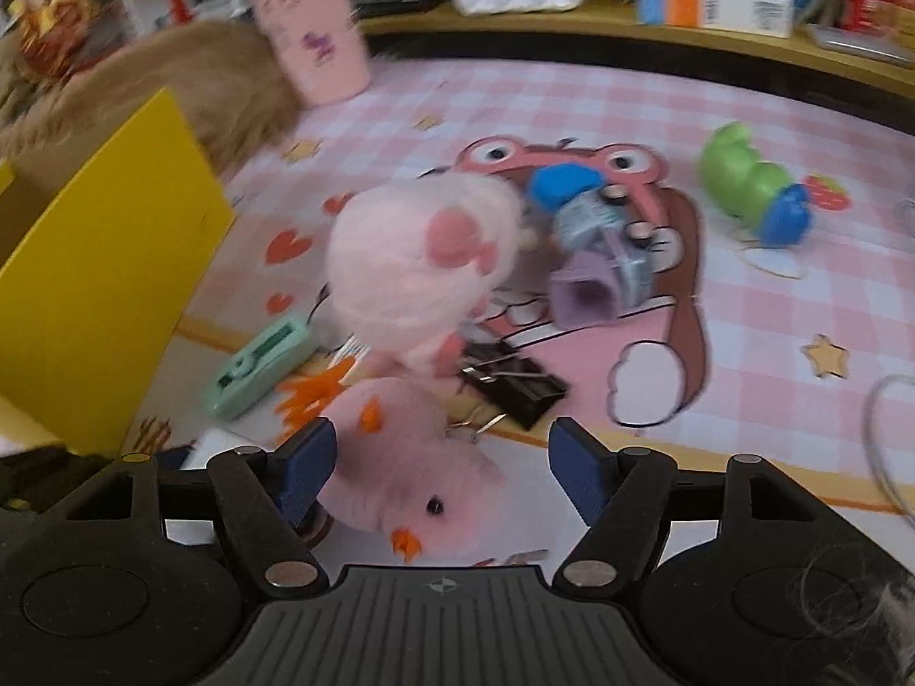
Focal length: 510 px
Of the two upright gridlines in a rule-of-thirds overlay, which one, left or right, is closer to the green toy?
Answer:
right
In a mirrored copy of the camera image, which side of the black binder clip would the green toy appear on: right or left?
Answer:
left
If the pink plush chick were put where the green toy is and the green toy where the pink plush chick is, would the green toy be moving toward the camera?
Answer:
yes
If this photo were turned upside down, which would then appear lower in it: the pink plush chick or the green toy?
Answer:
the green toy
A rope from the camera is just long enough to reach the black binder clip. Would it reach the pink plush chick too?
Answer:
yes
